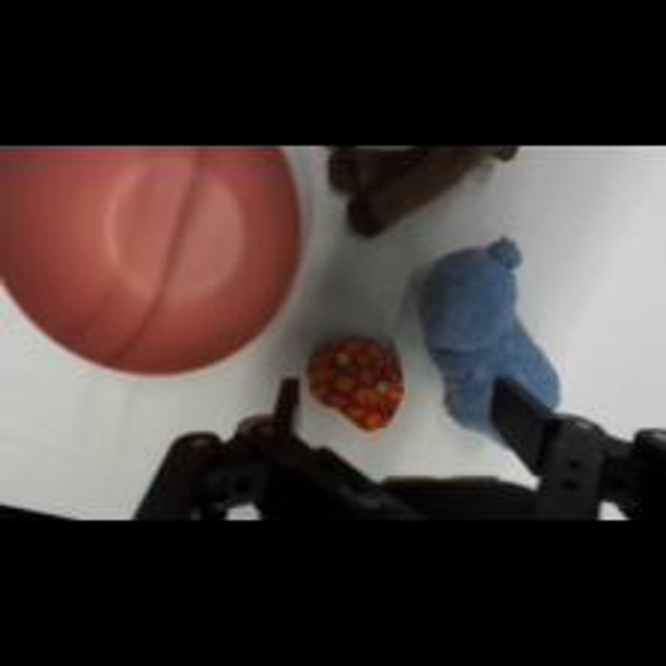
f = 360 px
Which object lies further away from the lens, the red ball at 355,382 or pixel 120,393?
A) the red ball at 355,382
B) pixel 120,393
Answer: B)
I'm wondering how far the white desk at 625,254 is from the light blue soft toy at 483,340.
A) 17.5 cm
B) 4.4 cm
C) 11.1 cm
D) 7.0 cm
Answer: A)
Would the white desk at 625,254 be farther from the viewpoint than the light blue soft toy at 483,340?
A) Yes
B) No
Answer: A)
